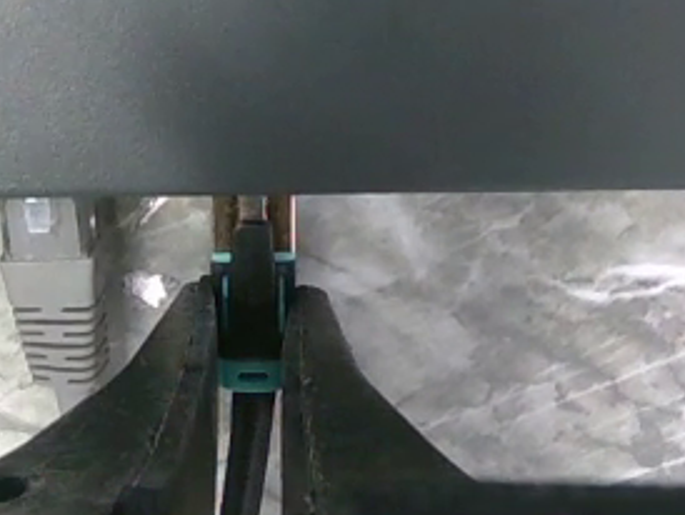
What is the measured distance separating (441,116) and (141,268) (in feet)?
0.19

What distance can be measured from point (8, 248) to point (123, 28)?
0.04 meters

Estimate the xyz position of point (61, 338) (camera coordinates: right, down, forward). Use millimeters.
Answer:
(-42, 12, 144)

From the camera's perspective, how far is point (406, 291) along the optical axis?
0.16 m

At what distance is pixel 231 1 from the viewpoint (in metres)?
0.11

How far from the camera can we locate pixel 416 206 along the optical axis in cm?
15.1

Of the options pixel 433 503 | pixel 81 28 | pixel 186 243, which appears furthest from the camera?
pixel 186 243

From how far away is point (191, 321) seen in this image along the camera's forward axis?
12.3 cm

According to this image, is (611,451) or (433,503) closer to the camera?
(433,503)

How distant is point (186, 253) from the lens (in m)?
0.15

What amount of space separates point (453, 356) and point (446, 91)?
56 mm

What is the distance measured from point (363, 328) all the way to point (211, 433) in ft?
0.23

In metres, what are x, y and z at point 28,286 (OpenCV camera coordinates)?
(-0.045, 0.004, 0.138)

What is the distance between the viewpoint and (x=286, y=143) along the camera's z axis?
11.9cm

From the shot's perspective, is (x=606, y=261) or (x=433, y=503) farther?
(x=606, y=261)

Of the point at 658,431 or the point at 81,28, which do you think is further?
the point at 658,431

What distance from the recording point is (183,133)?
118 mm

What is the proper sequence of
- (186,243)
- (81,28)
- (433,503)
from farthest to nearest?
(186,243)
(81,28)
(433,503)

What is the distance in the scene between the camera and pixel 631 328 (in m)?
0.16

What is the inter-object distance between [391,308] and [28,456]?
0.268ft

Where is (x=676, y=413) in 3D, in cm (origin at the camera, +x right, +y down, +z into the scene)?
(5.5, 2.6, 16.8)

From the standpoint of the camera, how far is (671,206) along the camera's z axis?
0.504ft
